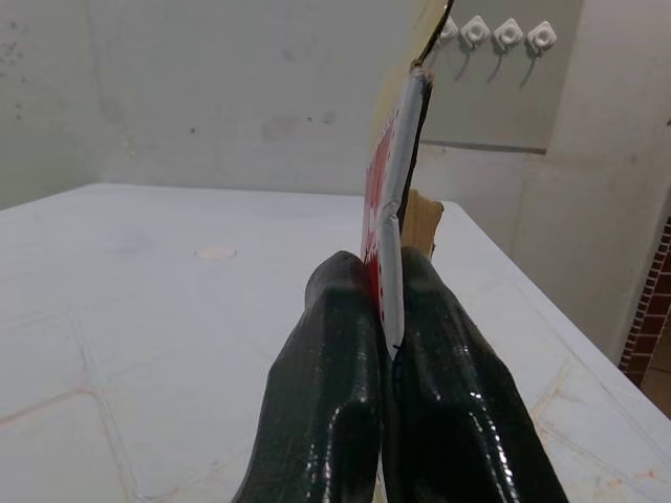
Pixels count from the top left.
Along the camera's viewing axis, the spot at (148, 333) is 13 inches out.
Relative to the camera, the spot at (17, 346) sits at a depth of 12 inches.
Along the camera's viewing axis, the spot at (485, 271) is 20 inches out.
